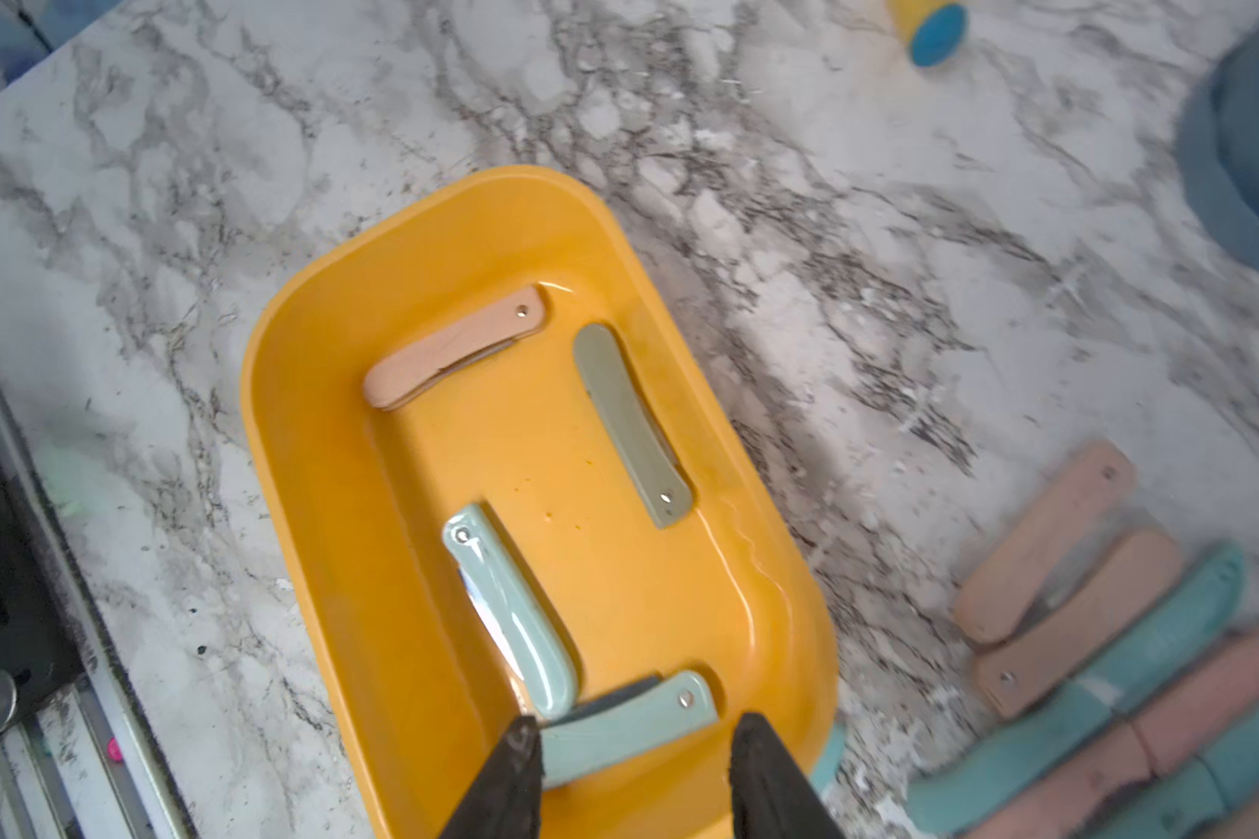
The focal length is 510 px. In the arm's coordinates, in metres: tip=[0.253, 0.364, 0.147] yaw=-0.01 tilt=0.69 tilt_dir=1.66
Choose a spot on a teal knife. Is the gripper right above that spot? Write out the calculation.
Teal knife: pixel (648, 718)
Going straight down, the gripper lands at: (648, 651)
Error right in the picture ≈ 0.000 m
Error up in the picture ≈ -0.024 m
Picture right, in the arm's axes = (cos(yaw), sin(yaw)) = (cos(-0.01), sin(-0.01)) = (1.000, -0.010)
Picture up, in the arm's axes = (-sin(yaw), cos(yaw)) = (0.010, 1.000)
Move = error right × picture right + error up × picture up = 0.000 × (1.000, -0.010) + (-0.024) × (0.010, 1.000) = (0.000, -0.024) m
New position = tip + move = (0.253, 0.364) + (0.000, -0.024) = (0.253, 0.340) m
Length of the move = √(0.000² + (-0.024)²) = 0.024 m
Lined up (within 0.02 m)? 0.024 ≥ 0.02, so no
